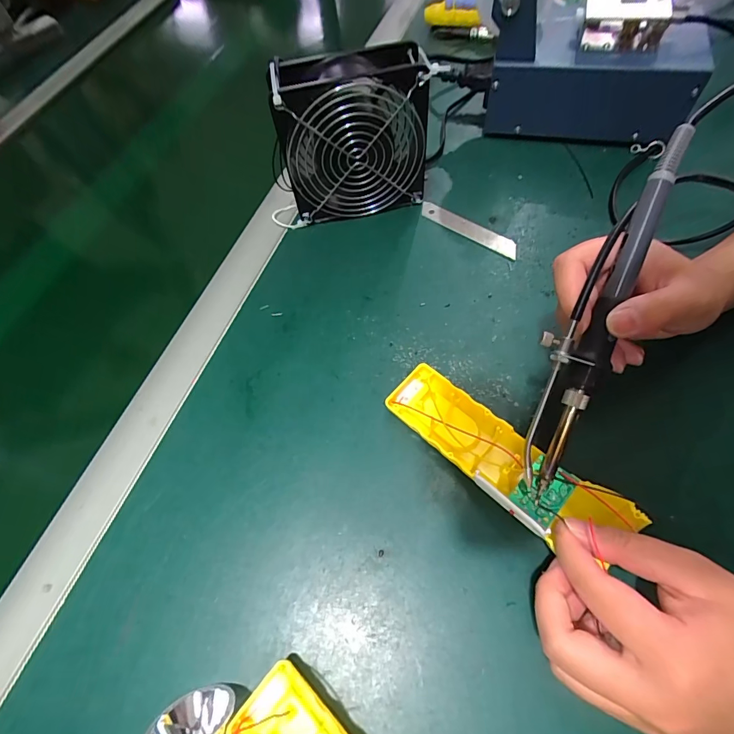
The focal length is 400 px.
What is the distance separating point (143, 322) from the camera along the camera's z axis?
1.101 meters

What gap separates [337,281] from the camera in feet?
1.179

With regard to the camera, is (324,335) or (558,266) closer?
(558,266)

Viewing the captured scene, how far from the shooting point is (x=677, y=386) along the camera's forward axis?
28.7 centimetres

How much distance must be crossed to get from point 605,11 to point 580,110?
0.072m

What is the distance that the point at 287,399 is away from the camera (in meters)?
0.312

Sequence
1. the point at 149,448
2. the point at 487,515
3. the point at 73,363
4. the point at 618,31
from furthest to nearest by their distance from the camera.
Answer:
the point at 73,363, the point at 618,31, the point at 149,448, the point at 487,515

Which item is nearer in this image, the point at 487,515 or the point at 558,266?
the point at 558,266

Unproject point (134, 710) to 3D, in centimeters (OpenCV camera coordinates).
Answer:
(-13.1, 19.4, 22.8)

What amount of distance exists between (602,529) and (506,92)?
380mm

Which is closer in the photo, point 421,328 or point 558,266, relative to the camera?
point 558,266

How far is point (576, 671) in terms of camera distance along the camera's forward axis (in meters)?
0.182

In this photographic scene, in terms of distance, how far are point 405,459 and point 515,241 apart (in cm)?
21.6

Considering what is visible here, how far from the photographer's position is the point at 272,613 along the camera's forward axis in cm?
24.8

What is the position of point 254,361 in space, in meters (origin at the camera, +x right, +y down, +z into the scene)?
(-0.091, -0.005, 0.331)

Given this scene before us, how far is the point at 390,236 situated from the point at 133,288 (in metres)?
0.927

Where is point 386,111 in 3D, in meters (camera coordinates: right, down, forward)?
(0.015, -0.194, 0.308)

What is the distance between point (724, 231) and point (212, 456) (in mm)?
424

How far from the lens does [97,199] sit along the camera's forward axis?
0.899 m

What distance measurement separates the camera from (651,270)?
23.1cm

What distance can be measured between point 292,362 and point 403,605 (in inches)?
7.42

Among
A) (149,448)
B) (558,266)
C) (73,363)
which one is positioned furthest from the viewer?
(73,363)

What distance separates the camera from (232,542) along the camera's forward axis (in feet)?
0.878
